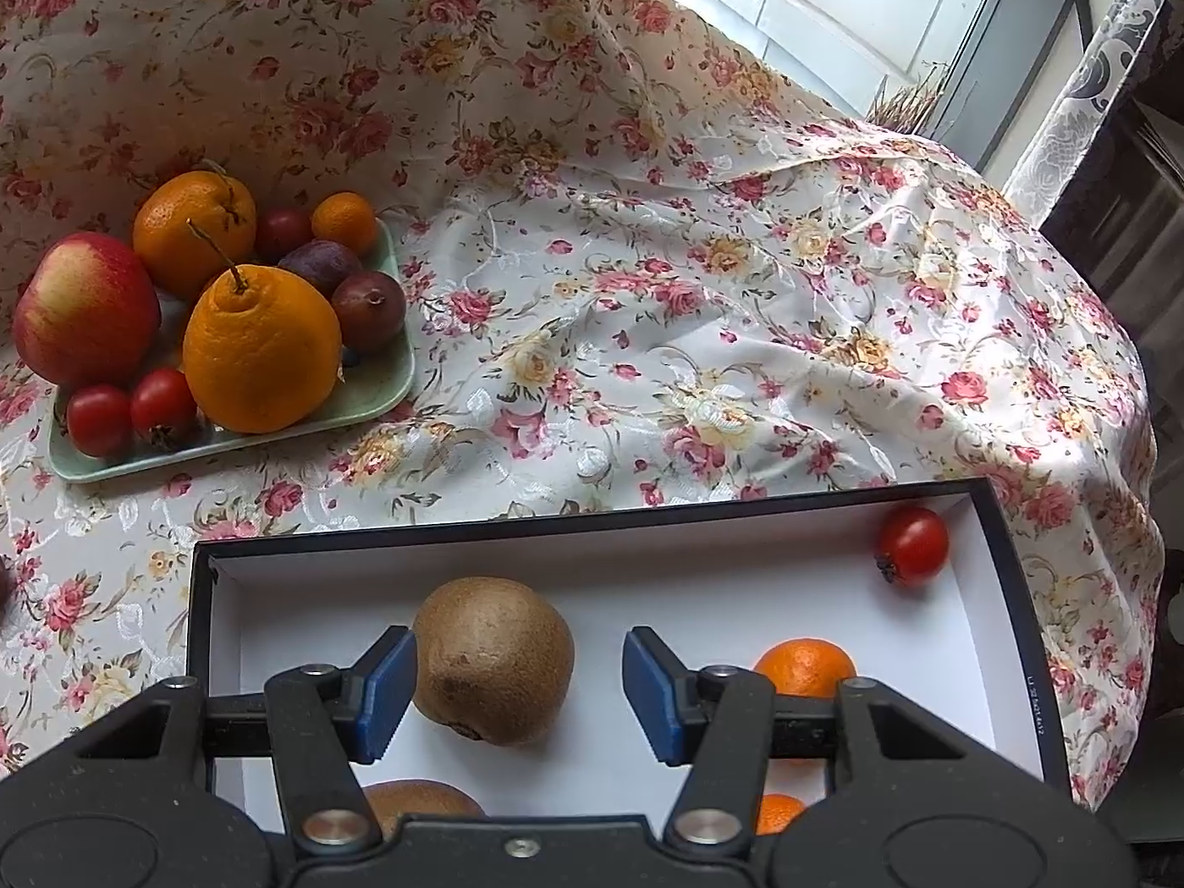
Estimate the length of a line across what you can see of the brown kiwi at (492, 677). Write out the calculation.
Real span: about 5.2 cm
Edges: (492, 576), (492, 744)
Span in pixels = 744 - 576 = 168 px
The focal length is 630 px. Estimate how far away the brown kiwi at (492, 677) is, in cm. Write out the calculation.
Depth = focal length * real span / span in pixels = 630 * 5.2 / 168 = 19.5 cm
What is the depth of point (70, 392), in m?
0.255
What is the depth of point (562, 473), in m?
0.255
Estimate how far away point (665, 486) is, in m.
0.260
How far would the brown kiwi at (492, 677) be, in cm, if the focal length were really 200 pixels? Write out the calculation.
Depth = focal length * real span / span in pixels = 200 * 5.2 / 168 = 6.2 cm
